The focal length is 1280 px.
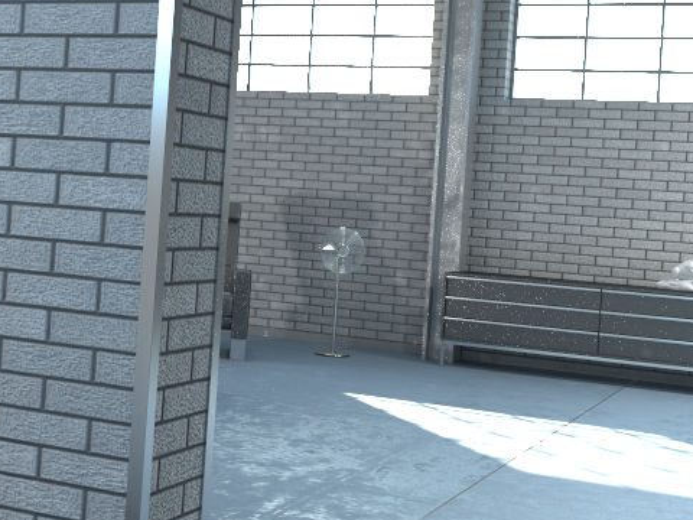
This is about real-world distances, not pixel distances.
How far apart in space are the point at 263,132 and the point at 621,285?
10.3ft

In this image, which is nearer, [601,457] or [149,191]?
[149,191]

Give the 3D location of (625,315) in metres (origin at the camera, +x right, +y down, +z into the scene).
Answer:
(1.91, 0.37, 8.94)

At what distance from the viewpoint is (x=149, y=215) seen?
8.42 ft

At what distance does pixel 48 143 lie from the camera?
2658 mm

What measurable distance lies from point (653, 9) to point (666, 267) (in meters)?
1.92

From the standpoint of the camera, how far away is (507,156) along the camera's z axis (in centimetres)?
976

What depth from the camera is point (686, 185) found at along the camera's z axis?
30.5 feet

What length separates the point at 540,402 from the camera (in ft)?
26.1

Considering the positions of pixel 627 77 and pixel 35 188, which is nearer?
pixel 35 188

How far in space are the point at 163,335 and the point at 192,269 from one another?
172mm

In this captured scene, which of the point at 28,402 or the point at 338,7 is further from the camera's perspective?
the point at 338,7

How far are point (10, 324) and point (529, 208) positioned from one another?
24.1ft

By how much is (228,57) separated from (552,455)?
3.89m

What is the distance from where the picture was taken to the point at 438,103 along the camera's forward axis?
32.6 feet

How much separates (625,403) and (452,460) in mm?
2598

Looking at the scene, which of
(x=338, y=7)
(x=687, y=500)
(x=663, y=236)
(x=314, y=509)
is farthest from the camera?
(x=338, y=7)

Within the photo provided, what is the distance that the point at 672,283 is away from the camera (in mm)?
9044

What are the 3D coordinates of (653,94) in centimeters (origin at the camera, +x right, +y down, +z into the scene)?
(226, -122, 957)

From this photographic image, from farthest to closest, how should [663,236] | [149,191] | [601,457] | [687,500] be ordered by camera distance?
1. [663,236]
2. [601,457]
3. [687,500]
4. [149,191]

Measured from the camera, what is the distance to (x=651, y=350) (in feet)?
29.2

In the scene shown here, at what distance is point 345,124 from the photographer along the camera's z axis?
10224mm

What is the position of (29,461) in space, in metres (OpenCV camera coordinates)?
(-0.67, 0.42, 2.69)
